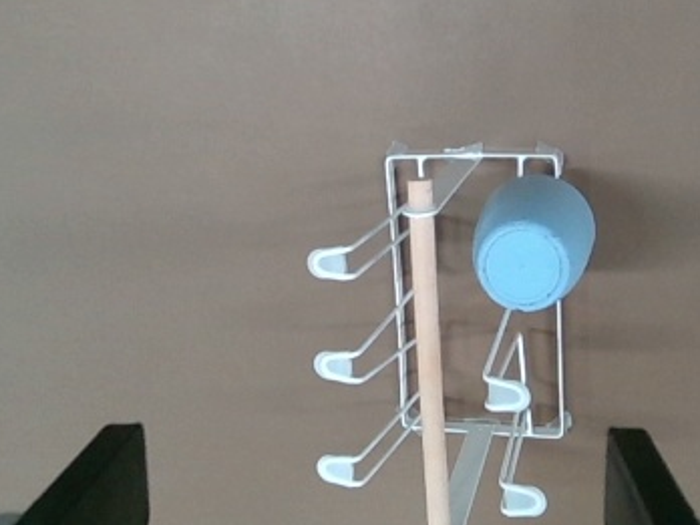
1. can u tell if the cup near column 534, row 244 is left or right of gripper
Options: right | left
right
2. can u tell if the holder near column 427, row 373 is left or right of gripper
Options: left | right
right
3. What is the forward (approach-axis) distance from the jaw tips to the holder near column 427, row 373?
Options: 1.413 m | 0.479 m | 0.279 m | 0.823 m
0.279 m
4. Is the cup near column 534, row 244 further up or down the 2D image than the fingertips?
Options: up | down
up
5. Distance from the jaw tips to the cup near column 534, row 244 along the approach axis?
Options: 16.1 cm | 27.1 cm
27.1 cm
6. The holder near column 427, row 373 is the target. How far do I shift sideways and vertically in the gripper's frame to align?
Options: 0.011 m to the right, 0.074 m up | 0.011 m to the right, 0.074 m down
0.011 m to the right, 0.074 m down
